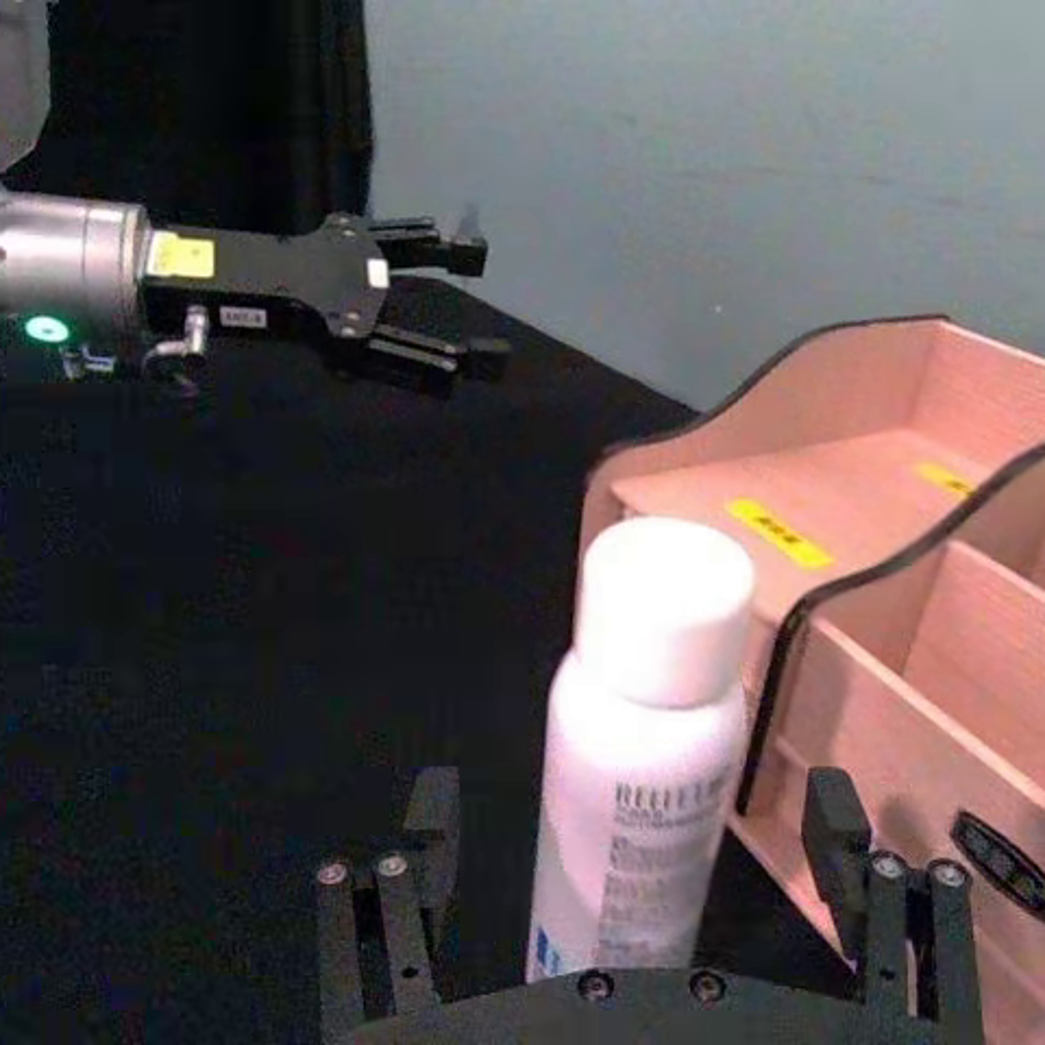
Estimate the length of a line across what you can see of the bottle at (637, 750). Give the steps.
Actual size ≈ 4.2 cm
Edges: (547, 743), (742, 759)
Apparent size = √((742 - 547)² + (759 - 743)²) = 196 px
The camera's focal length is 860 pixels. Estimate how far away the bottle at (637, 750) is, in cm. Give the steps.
Depth = focal length × actual size / apparent size = 860 × 4.2 / 196 = 18.4 cm
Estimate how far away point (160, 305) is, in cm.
34.7
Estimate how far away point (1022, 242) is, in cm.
42.5
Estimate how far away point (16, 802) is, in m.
0.283
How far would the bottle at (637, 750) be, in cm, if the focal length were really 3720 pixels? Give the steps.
Depth = focal length × actual size / apparent size = 3720 × 4.2 / 196 = 79.7 cm
